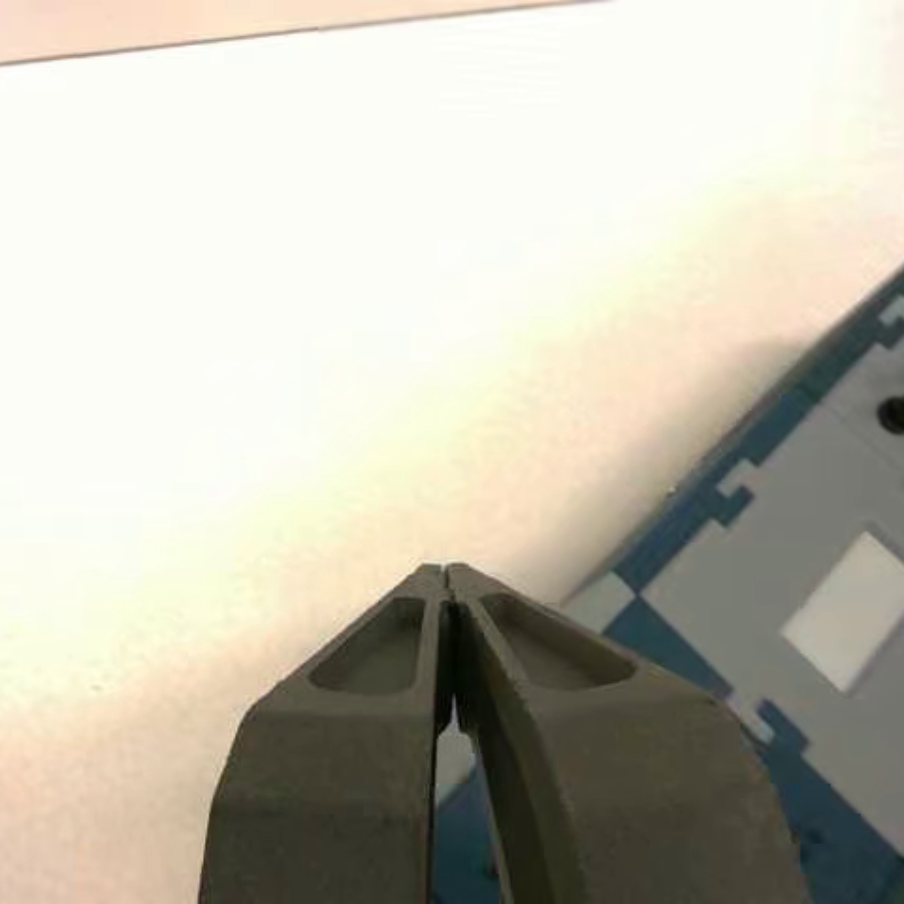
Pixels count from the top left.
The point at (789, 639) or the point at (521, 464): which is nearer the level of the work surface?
The point at (521, 464)
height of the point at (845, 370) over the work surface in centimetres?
About 8.7 centimetres
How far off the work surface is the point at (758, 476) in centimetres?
About 8.7 centimetres
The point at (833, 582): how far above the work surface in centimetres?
About 8.7 centimetres
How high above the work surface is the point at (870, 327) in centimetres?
About 8.7 centimetres
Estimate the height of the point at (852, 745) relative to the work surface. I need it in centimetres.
About 8.7 centimetres
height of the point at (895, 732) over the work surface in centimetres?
About 8.7 centimetres
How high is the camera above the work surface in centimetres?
About 31.7 centimetres
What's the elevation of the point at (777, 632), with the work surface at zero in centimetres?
About 8.7 centimetres
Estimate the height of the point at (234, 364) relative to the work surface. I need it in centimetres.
About 0.0 centimetres
